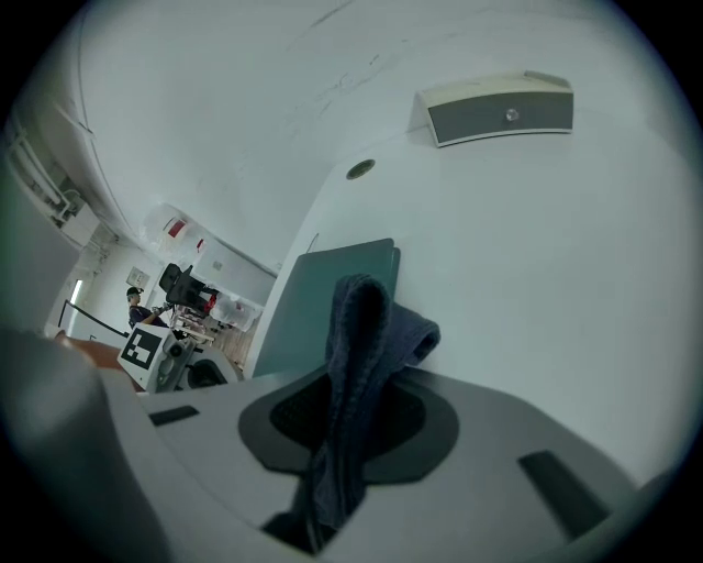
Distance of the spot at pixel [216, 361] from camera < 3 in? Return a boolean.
False
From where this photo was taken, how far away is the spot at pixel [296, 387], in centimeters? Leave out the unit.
6.8
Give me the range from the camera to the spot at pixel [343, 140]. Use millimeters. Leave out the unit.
321
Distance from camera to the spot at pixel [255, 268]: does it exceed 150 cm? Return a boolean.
False
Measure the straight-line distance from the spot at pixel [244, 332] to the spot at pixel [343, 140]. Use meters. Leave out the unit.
2.062
